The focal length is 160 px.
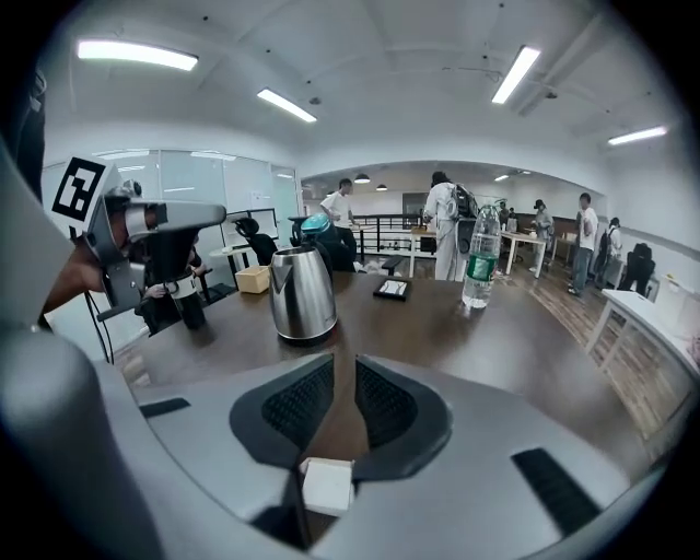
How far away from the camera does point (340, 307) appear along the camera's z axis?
50.4 cm

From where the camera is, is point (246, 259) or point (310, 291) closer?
point (310, 291)

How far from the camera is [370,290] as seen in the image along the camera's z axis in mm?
613

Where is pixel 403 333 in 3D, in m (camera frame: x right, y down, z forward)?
(0.131, 0.136, 0.376)

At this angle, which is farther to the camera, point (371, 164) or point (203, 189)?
point (371, 164)

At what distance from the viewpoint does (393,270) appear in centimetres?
117.9

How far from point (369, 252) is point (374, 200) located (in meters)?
2.37

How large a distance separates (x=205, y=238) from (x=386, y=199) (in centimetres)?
517.4

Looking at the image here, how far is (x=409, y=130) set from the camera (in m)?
2.66

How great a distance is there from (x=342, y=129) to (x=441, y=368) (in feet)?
15.18

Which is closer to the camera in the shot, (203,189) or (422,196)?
(203,189)

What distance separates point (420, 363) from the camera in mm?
285

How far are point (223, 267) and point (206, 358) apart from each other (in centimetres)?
286.8

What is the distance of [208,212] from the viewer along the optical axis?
0.14 m

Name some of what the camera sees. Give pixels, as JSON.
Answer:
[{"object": "tea bag", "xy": [327, 487]}]

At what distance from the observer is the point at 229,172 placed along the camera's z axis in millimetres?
2248

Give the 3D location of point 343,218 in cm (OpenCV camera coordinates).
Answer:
(-7.7, -100.5, 275.0)

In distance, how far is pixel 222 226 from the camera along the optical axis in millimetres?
1825
